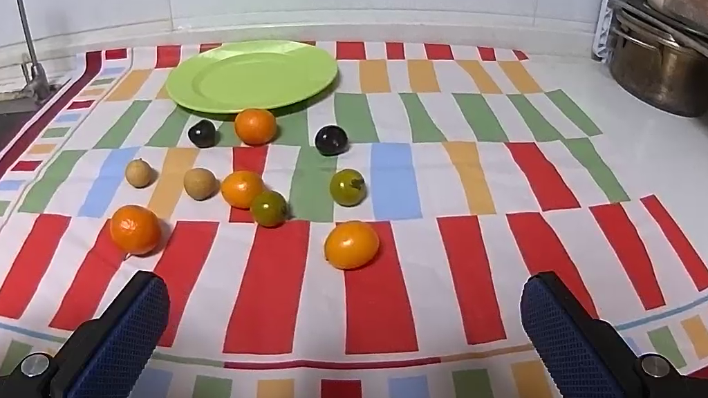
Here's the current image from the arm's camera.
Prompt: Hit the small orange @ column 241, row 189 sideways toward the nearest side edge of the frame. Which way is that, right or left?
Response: Left.

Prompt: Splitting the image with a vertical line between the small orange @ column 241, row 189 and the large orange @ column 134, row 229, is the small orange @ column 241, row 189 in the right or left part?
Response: Right.

